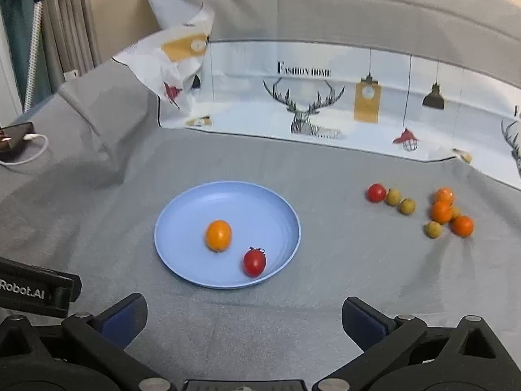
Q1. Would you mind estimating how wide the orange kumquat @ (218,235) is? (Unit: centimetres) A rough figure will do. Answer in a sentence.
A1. In reality, the orange kumquat @ (218,235) is 3 cm wide.

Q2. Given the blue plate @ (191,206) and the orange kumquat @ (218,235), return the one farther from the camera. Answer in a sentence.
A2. From the camera's viewpoint, the farther of the blue plate @ (191,206) and the orange kumquat @ (218,235) is the blue plate.

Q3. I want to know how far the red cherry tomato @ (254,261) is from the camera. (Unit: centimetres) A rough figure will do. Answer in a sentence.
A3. From the lens, the red cherry tomato @ (254,261) is about 36 cm away.

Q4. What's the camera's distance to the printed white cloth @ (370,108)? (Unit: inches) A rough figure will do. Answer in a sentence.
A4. The printed white cloth @ (370,108) sits 25 in from the camera.

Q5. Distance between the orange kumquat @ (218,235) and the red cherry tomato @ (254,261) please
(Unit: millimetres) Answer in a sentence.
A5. Measured in 3D, the distance from the orange kumquat @ (218,235) to the red cherry tomato @ (254,261) is 60 mm.

